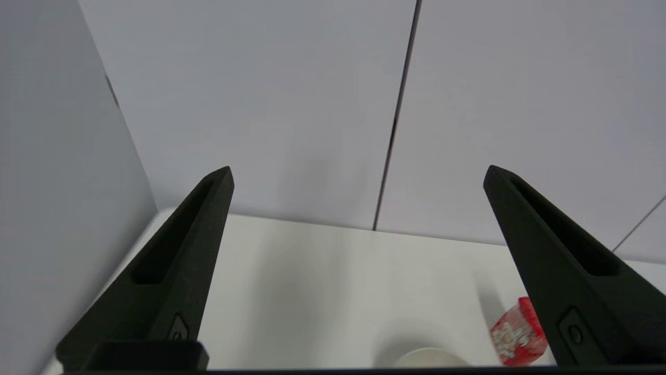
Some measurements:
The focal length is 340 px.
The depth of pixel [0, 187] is 325 mm.
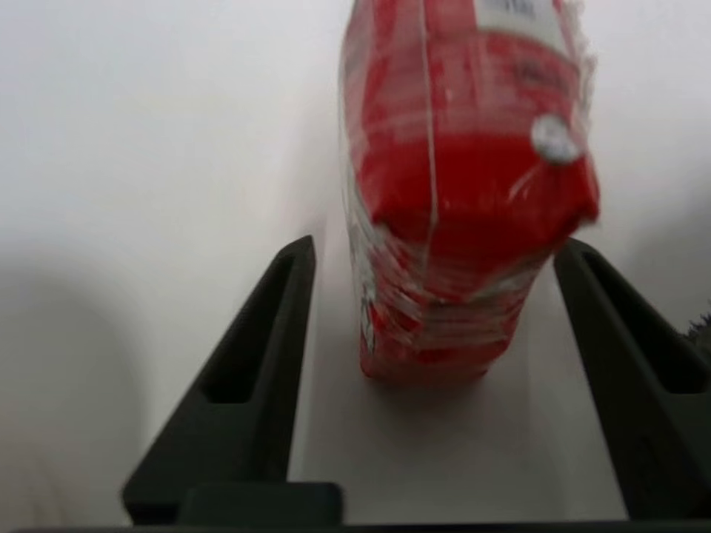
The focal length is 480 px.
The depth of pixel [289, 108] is 175 mm.
